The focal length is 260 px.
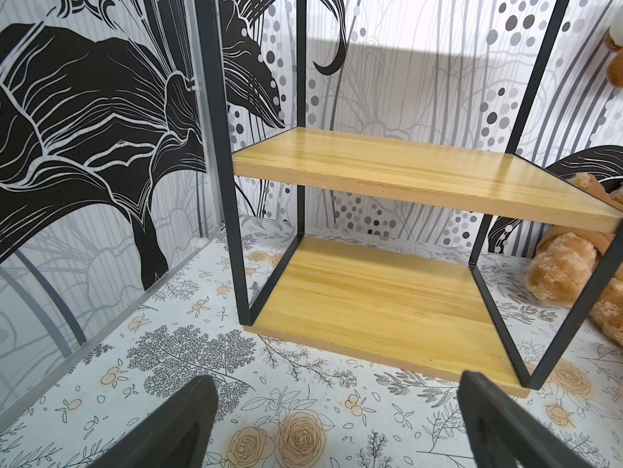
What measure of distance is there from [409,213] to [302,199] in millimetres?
213

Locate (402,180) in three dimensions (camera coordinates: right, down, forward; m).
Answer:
(0.070, -0.038, 0.197)

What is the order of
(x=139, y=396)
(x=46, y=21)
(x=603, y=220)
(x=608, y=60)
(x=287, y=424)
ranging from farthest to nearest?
1. (x=608, y=60)
2. (x=46, y=21)
3. (x=139, y=396)
4. (x=287, y=424)
5. (x=603, y=220)

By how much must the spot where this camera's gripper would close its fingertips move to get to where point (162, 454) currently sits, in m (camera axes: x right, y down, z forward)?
(-0.047, 0.003, -0.023)

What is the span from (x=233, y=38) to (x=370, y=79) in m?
0.25

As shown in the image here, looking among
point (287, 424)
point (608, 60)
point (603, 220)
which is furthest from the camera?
point (608, 60)

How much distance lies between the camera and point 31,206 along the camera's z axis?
0.29 metres

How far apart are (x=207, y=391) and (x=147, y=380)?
0.689 ft

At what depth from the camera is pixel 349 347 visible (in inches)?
10.82

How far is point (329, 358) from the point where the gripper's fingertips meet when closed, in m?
0.20

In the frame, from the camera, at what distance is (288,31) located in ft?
1.48

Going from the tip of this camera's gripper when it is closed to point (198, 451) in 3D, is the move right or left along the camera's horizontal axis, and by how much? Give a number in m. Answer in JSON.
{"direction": "left", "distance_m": 0.044}

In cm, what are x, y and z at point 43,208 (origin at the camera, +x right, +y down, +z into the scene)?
(-28.0, -2.6, 30.2)

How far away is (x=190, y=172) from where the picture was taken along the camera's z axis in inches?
20.28

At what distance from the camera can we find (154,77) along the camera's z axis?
0.42m

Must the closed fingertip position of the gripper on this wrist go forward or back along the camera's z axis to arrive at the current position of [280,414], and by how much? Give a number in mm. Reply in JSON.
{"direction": "forward", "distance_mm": 134}

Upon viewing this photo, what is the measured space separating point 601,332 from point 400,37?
19.07 inches

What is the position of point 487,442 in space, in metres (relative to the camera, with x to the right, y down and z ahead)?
(0.054, 0.060, 0.076)

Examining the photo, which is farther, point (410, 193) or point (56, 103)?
point (56, 103)

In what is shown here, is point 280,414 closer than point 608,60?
Yes

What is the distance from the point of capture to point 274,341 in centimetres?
29.2

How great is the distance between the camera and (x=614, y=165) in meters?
0.39

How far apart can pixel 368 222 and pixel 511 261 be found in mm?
275

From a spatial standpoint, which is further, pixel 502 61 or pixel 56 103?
pixel 502 61

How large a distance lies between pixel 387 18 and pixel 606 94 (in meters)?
0.35

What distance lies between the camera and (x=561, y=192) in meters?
0.20

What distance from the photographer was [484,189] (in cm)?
19.2
